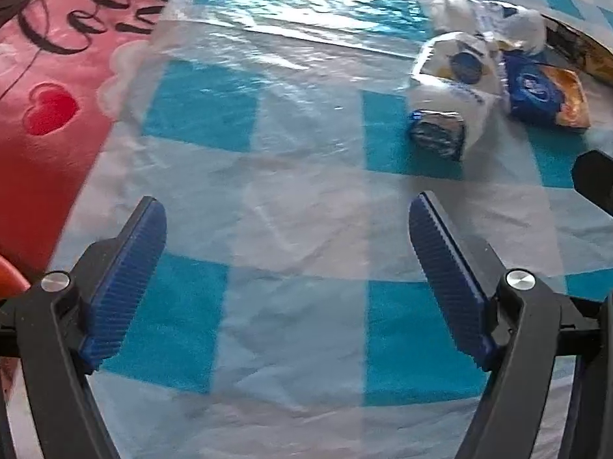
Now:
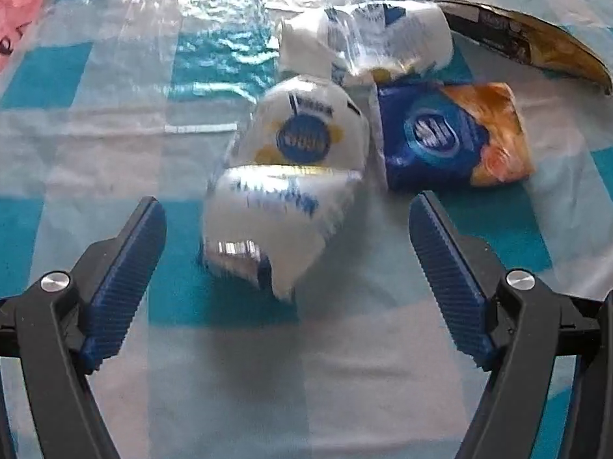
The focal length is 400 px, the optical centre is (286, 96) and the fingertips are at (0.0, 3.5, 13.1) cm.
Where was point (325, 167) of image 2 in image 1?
[477, 88]
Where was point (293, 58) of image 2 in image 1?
[450, 20]
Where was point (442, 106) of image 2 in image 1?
[537, 74]
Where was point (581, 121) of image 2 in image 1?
out of view
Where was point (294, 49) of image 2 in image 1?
[451, 15]
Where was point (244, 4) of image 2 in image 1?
out of view
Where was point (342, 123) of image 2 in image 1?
[489, 64]
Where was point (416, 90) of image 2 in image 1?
[522, 61]
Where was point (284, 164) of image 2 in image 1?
[453, 80]
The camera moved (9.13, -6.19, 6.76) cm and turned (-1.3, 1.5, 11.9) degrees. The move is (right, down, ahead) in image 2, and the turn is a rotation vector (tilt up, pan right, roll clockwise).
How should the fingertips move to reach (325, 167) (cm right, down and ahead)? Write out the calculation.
Match in image 1: (477, 88)
Lens distortion: too large to triangulate
Estimated depth ≈ 15.9 cm
Right of the camera = (x - centre x) × depth / focal length = (325 - 286) × 15.9 / 400 = 1.6 cm
Down from the camera = (y - centre y) × depth / focal length = (167 - 96) × 15.9 / 400 = 2.8 cm
From the fingertips = (right, down, depth) - fingertips = (1.6, 2.8, 15.9) - (0.0, 3.5, 13.1) = (1.6, -0.7, 2.8) cm
Is that point where the fingertips would close? no
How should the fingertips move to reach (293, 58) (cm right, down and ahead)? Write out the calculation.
Match in image 1: (450, 20)
Lens distortion: too large to triangulate
Estimated depth ≈ 19.4 cm
Right of the camera = (x - centre x) × depth / focal length = (293 - 286) × 19.4 / 400 = 0.3 cm
Down from the camera = (y - centre y) × depth / focal length = (58 - 96) × 19.4 / 400 = -1.8 cm
From the fingertips = (right, down, depth) - fingertips = (0.3, -1.8, 19.4) - (0.0, 3.5, 13.1) = (0.3, -5.3, 6.3) cm
Is that point where the fingertips would close? no
